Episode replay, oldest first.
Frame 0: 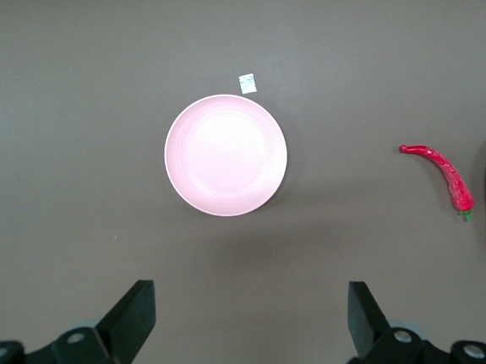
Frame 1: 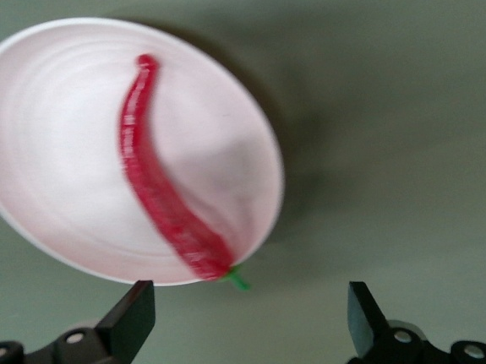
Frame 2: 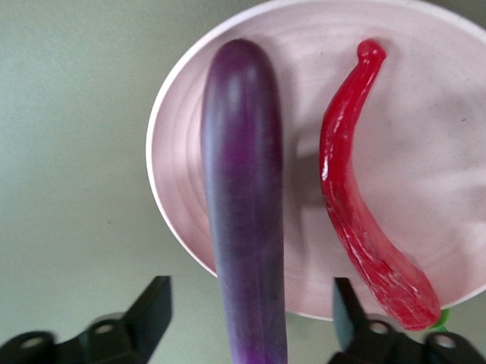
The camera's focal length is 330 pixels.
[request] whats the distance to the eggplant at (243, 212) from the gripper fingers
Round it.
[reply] about 2 inches
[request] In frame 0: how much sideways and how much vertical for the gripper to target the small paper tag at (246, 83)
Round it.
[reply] left by 1 inch, then up by 6 inches
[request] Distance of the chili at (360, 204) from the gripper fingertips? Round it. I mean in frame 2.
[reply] about 3 inches
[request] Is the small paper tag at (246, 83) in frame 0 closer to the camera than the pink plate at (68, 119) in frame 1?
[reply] nope
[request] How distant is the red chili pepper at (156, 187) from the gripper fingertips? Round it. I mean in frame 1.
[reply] about 4 inches
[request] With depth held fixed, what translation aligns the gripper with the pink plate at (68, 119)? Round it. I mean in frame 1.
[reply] left by 5 inches, then up by 3 inches
